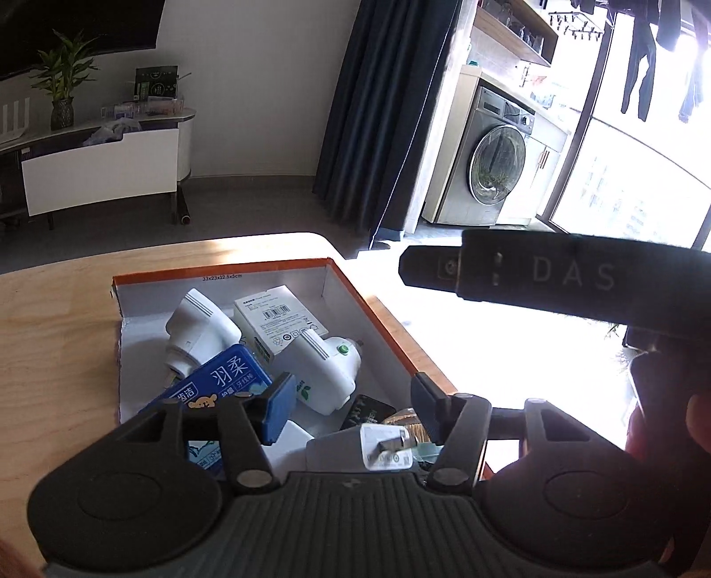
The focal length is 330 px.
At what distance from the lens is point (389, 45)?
3.221 feet

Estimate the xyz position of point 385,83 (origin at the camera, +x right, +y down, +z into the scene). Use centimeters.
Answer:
(11.7, -84.8, 106.7)

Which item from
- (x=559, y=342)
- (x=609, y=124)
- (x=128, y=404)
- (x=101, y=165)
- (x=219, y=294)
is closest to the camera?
(x=128, y=404)

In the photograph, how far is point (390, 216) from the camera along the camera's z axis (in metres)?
1.294

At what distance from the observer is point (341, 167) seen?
133.8 cm

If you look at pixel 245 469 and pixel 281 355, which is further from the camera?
pixel 281 355

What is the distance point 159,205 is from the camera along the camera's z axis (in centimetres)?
123.7

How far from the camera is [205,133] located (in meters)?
1.254

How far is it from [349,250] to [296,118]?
0.747m

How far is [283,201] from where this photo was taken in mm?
1499

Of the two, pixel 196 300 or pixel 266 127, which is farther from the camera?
pixel 266 127

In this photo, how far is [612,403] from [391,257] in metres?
1.116

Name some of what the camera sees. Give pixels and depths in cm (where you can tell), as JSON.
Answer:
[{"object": "dark packet", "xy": [366, 412], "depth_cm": 23.1}, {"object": "blue dental-floss box", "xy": [222, 383], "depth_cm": 18.3}, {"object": "white charger", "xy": [384, 449]}, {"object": "white plug adapter", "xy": [199, 328], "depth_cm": 22.4}, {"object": "green button", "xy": [343, 349], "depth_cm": 24.7}, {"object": "white barcoded carton", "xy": [275, 319], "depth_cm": 27.8}]

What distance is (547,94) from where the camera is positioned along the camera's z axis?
187.9cm

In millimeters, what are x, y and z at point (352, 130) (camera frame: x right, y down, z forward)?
(-7, -714, 1229)

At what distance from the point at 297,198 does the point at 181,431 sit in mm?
1601

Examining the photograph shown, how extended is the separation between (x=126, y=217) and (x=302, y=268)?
123.0cm

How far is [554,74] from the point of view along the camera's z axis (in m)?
1.761
